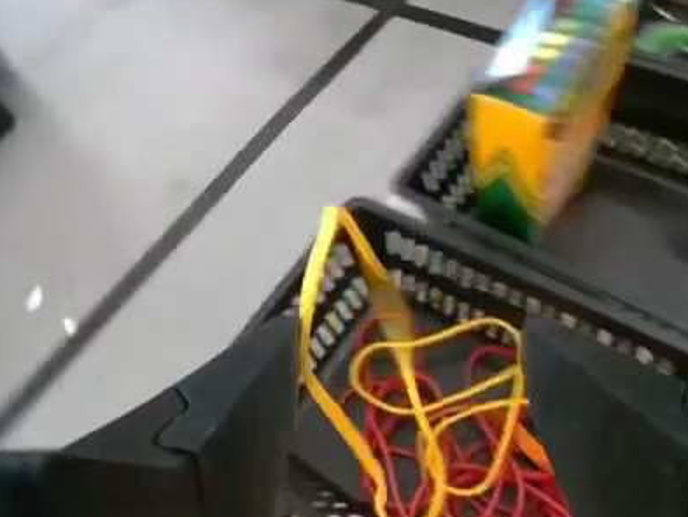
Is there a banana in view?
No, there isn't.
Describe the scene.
Black slotted baskets sit on a pale surface crossed by dark lines. One holds a tangle of red string with a yellow lace, and another holds a yellow-and-green box. Dark gripper fingers reach in from the bottom of the view.
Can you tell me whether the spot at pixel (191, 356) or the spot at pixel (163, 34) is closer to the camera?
The closer one is the spot at pixel (191, 356).
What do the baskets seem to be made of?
Black plastic.
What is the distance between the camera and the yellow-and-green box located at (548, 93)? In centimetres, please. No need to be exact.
I'd say 18 cm.
